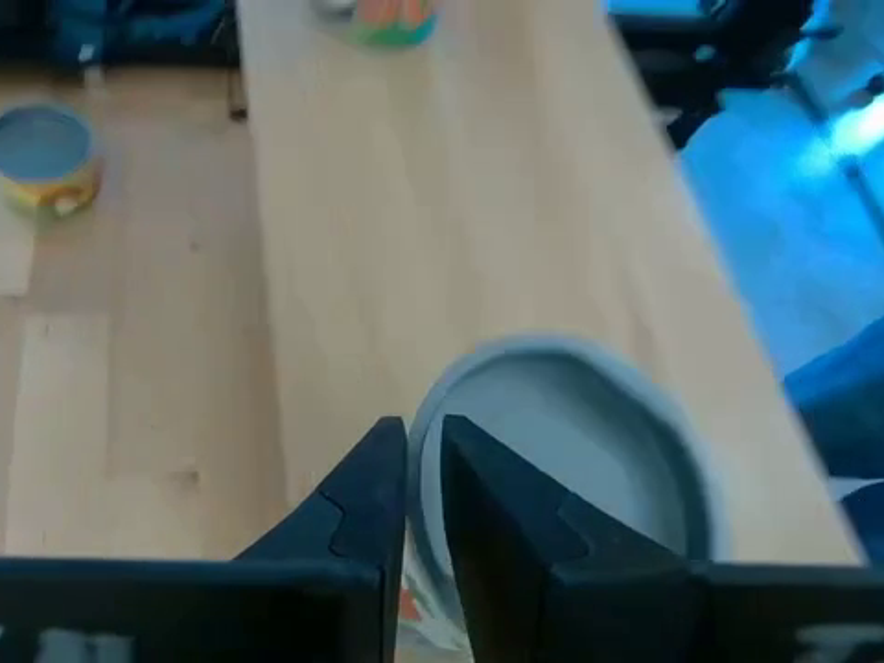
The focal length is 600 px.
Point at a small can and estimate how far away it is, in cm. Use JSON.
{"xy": [35, 140], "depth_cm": 36.4}
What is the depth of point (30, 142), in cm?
36.2
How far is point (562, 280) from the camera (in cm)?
23.8
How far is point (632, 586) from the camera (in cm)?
4.3
